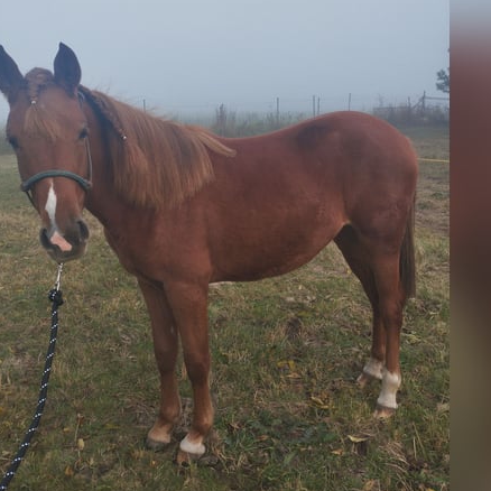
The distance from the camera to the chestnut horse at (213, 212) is 2.0 meters.
